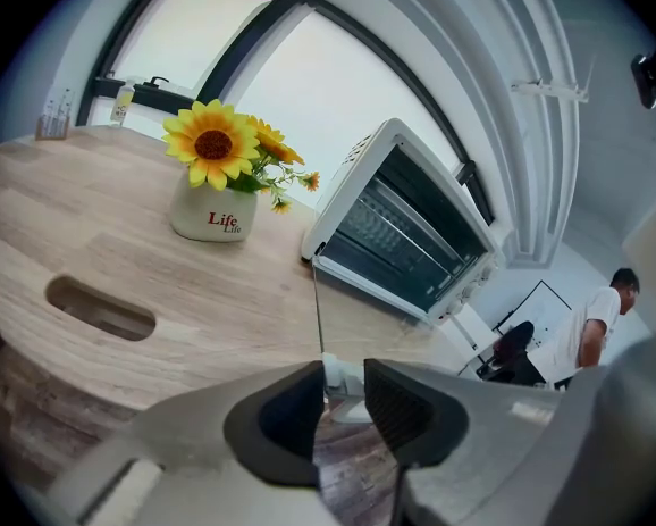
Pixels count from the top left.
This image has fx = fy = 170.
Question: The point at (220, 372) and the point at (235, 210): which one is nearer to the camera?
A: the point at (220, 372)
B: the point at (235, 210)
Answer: A

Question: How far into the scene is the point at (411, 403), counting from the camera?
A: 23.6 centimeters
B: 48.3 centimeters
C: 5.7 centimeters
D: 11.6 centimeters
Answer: C

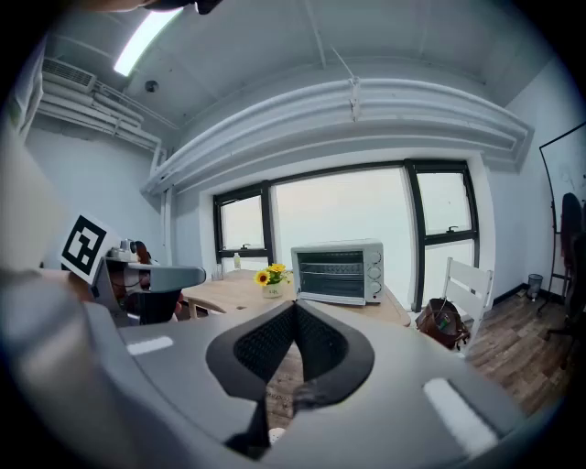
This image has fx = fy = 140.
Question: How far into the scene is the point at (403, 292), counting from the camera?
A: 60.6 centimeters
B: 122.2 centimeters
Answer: B

